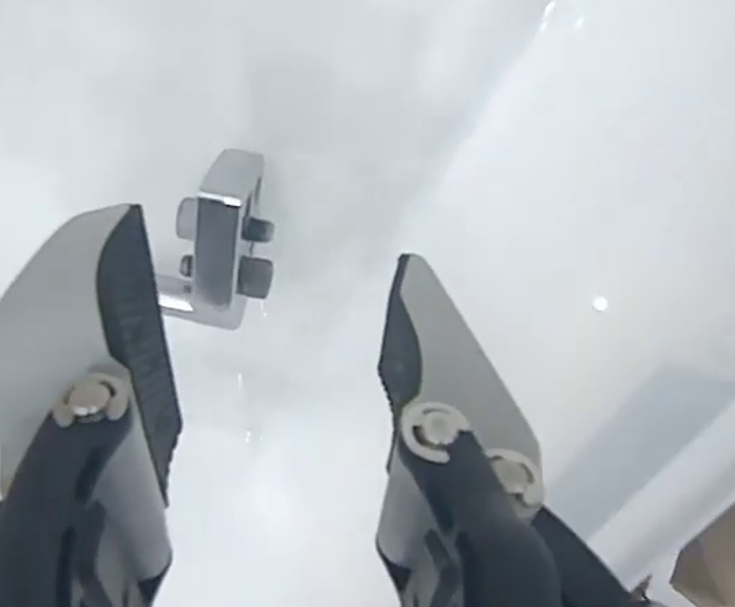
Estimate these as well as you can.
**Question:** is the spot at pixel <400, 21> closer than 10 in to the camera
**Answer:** yes

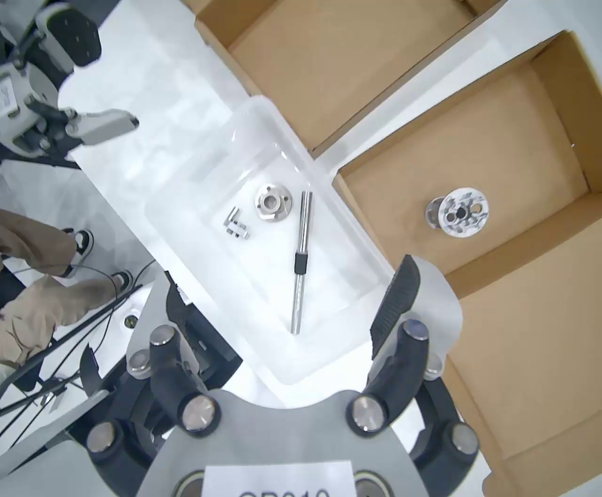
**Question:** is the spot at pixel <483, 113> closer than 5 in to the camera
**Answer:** no

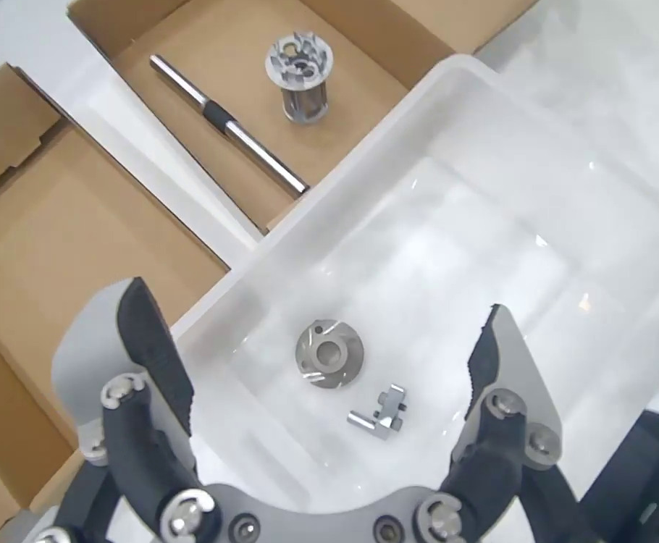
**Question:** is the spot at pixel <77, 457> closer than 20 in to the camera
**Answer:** yes

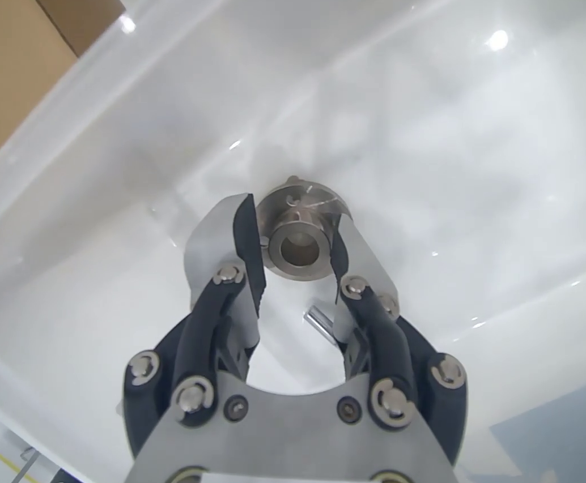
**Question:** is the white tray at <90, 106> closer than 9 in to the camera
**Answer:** yes

